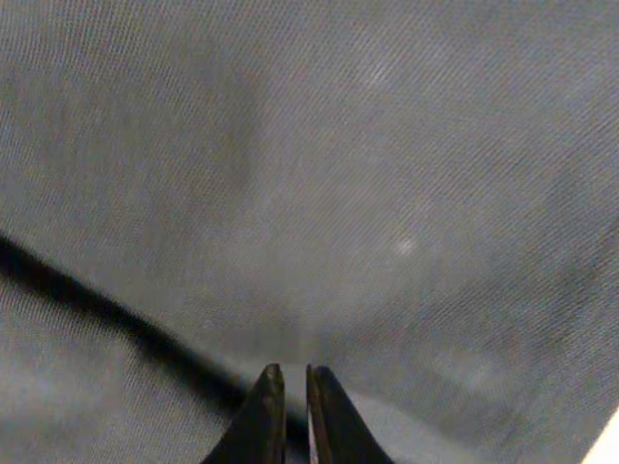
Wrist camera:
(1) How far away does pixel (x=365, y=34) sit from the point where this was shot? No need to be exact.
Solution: 0.08 m
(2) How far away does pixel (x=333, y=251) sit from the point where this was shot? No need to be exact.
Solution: 0.10 m
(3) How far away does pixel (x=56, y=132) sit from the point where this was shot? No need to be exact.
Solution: 0.10 m
